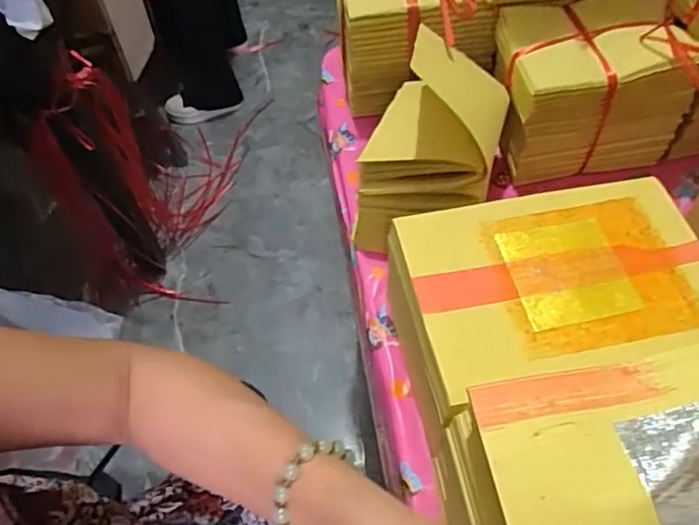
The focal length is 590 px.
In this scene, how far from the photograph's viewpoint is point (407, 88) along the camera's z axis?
638 millimetres

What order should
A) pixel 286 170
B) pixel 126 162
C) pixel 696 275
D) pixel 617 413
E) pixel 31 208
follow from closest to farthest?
pixel 617 413 → pixel 696 275 → pixel 126 162 → pixel 31 208 → pixel 286 170

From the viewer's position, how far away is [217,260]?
1512 mm

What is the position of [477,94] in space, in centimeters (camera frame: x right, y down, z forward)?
(11.7, -15.3, 53.7)

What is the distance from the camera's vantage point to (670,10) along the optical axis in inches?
22.66

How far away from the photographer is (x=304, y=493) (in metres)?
0.270

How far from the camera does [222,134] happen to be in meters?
1.858

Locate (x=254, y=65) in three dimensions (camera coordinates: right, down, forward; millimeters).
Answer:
(-305, -637, 1912)

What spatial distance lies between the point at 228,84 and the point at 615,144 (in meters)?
1.358

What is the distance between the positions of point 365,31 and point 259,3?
163.6 centimetres

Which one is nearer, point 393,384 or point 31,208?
point 393,384

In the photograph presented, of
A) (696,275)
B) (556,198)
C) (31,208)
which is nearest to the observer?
(696,275)

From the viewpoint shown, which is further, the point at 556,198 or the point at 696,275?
the point at 556,198

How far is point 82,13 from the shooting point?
125.0 centimetres

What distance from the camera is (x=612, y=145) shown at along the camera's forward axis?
1.977 feet

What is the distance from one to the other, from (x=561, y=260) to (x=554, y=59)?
226mm

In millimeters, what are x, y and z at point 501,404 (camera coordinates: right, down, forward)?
(84, 78, 325)

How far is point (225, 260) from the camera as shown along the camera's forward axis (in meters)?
1.509

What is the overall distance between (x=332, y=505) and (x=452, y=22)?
1.678ft

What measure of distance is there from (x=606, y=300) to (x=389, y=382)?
0.632 ft

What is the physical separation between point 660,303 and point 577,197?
111 mm

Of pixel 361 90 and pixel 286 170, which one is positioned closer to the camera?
pixel 361 90

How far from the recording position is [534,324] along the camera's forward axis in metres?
0.434
